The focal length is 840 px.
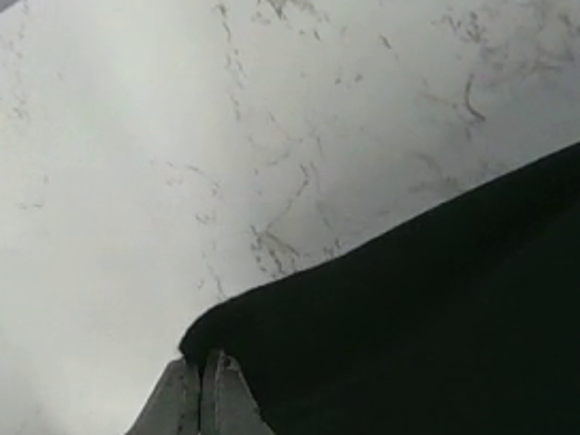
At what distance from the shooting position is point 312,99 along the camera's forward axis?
261mm

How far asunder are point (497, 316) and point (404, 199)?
61 mm

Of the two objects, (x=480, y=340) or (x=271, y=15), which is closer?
(x=480, y=340)

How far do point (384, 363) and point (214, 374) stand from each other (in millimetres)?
81

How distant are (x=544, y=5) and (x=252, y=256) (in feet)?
0.366

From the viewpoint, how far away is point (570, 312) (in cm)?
20.0

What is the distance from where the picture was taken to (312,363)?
7.89 inches

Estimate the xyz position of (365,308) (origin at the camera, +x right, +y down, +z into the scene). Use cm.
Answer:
(1.8, 2.2, 20.0)

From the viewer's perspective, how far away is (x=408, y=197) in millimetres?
254

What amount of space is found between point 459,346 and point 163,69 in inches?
5.21

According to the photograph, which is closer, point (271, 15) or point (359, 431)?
point (359, 431)

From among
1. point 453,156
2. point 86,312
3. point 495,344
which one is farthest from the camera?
point 86,312

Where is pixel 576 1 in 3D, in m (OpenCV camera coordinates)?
(0.080, -0.060, 0.247)

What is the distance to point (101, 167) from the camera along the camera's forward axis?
275 millimetres

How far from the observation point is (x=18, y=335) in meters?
0.278

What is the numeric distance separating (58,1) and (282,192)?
102 millimetres

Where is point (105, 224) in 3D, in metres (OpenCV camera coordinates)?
(-0.061, 0.003, 0.273)

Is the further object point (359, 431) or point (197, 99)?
point (197, 99)

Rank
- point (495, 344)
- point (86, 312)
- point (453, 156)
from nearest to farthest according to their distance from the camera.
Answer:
point (495, 344) → point (453, 156) → point (86, 312)

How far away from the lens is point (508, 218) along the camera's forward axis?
20.4 centimetres

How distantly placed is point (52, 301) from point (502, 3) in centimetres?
16.9

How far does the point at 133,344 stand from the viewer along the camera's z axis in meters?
0.269

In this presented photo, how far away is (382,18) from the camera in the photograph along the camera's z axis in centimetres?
25.8
